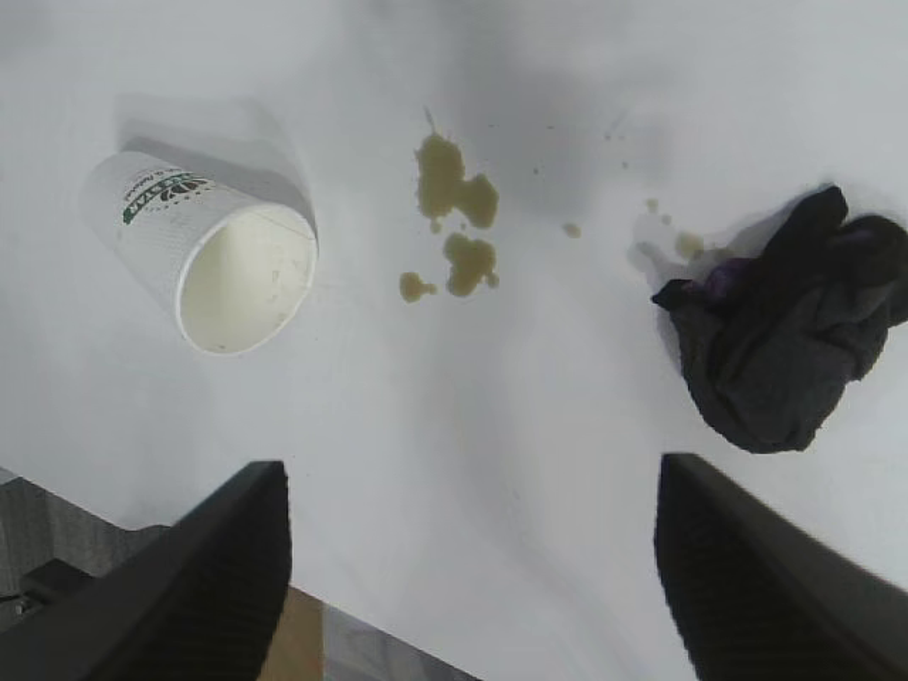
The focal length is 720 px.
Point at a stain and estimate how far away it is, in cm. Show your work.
Location: (471, 256)
Endpoints: (467, 237), (473, 289)
Span in the image = sqrt((473 - 467)^2 + (289 - 237)^2) = 52 px
Real span ≈ 2.6 cm
Distance from the camera = focal length * real span / span in the image = 720 * 2.6 / 52 = 36.0 cm
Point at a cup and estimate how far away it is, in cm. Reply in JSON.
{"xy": [224, 258], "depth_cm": 42.6}
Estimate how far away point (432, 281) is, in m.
0.367
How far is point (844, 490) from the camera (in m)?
0.302
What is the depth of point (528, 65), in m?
0.320
